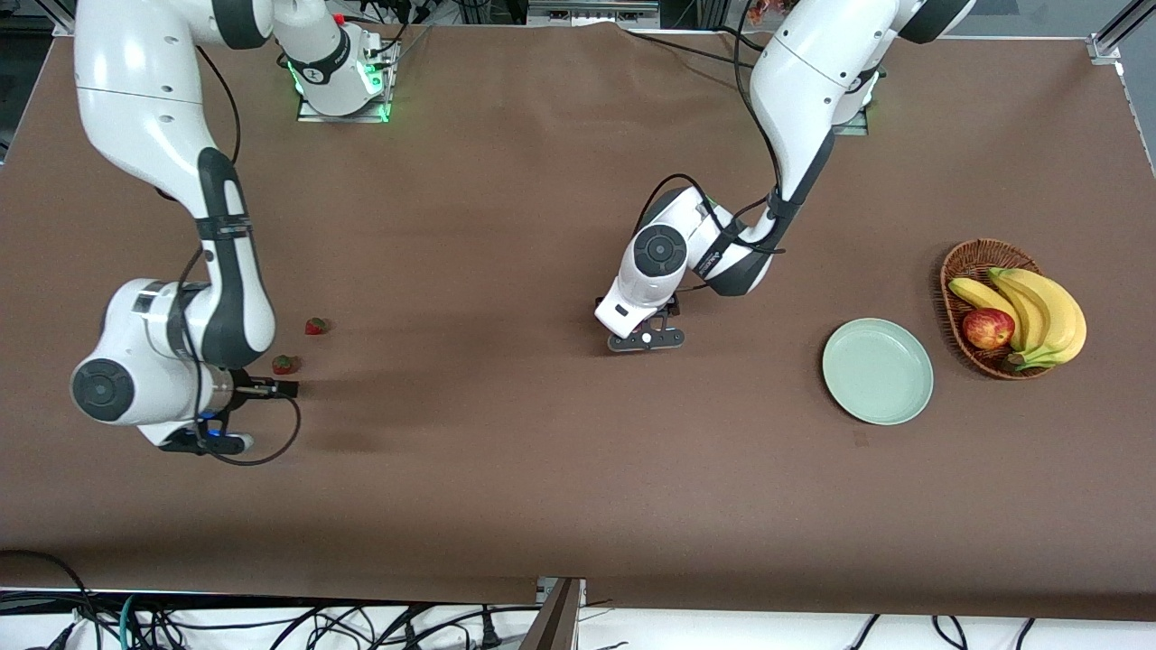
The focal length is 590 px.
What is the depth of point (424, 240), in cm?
116.7
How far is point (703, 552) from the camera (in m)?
0.981
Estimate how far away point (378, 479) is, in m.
1.018
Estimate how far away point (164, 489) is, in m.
1.011
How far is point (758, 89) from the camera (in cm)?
70.1
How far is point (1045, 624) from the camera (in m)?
0.953
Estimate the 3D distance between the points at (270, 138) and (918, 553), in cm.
146.6
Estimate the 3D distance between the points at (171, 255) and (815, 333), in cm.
125.0
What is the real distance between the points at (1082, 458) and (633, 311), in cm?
84.8
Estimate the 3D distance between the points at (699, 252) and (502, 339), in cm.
44.3
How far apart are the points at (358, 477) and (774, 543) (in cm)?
71.5
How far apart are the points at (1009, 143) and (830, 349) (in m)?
0.634
